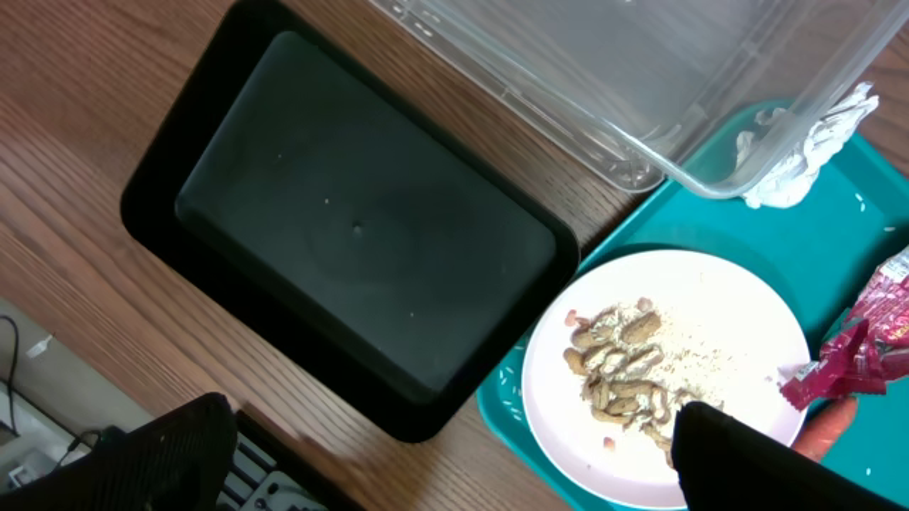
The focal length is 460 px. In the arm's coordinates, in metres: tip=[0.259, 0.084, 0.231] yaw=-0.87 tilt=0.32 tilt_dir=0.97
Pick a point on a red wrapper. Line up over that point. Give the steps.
Red wrapper: pixel (862, 361)
Where the gripper would land: (484, 255)
Gap right in the image ≈ 0.243 m
Gap up in the image ≈ -0.058 m
Image right, in the arm's axes = (cos(yaw), sin(yaw)) = (cos(-0.87), sin(-0.87)) = (0.645, -0.764)
Image up, in the arm's axes = (-sin(yaw), cos(yaw)) = (0.764, 0.645)
Move = gap right × image right + gap up × image up = 0.243 × (0.645, -0.764) + (-0.058) × (0.764, 0.645) = (0.112, -0.223) m
New position = tip + move = (0.259, 0.084) + (0.112, -0.223) = (0.371, -0.139) m
Length of the move = √(0.112² + (-0.223)²) = 0.250 m
Lined up to begin with (within 0.02 m)? 0.250 ≥ 0.02, so no
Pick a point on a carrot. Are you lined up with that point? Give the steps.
Carrot: pixel (828, 425)
Where the gripper would land: (484, 255)
Gap right in the image ≈ 0.234 m
Gap up in the image ≈ -0.107 m
Image right, in the arm's axes = (cos(yaw), sin(yaw)) = (cos(-0.87), sin(-0.87)) = (0.645, -0.764)
Image up, in the arm's axes = (-sin(yaw), cos(yaw)) = (0.764, 0.645)
Move = gap right × image right + gap up × image up = 0.234 × (0.645, -0.764) + (-0.107) × (0.764, 0.645) = (0.069, -0.248) m
New position = tip + move = (0.259, 0.084) + (0.069, -0.248) = (0.328, -0.164) m
Length of the move = √(0.069² + (-0.248)²) = 0.257 m
Lined up (within 0.02 m)? 0.257 ≥ 0.02, so no
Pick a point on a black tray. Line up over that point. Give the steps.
Black tray: pixel (343, 226)
Where the gripper would land: (484, 255)
Gap right in the image ≈ -0.102 m
Gap up in the image ≈ 0.018 m
Image right, in the arm's axes = (cos(yaw), sin(yaw)) = (cos(-0.87), sin(-0.87)) = (0.645, -0.764)
Image up, in the arm's axes = (-sin(yaw), cos(yaw)) = (0.764, 0.645)
Move = gap right × image right + gap up × image up = -0.102 × (0.645, -0.764) + 0.018 × (0.764, 0.645) = (-0.052, 0.090) m
New position = tip + move = (0.259, 0.084) + (-0.052, 0.090) = (0.207, 0.174) m
Length of the move = √((-0.052)² + 0.090²) = 0.104 m
Lined up to begin with (within 0.02 m)? 0.104 ≥ 0.02, so no
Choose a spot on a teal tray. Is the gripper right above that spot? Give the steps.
Teal tray: pixel (813, 246)
Where the gripper would land: (484, 255)
Gap right in the image ≈ 0.218 m
Gap up in the image ≈ 0.012 m
Image right, in the arm's axes = (cos(yaw), sin(yaw)) = (cos(-0.87), sin(-0.87)) = (0.645, -0.764)
Image up, in the arm's axes = (-sin(yaw), cos(yaw)) = (0.764, 0.645)
Move = gap right × image right + gap up × image up = 0.218 × (0.645, -0.764) + 0.012 × (0.764, 0.645) = (0.150, -0.159) m
New position = tip + move = (0.259, 0.084) + (0.150, -0.159) = (0.409, -0.075) m
Length of the move = √(0.150² + (-0.159)²) = 0.219 m
Lined up (within 0.02 m)? 0.219 ≥ 0.02, so no
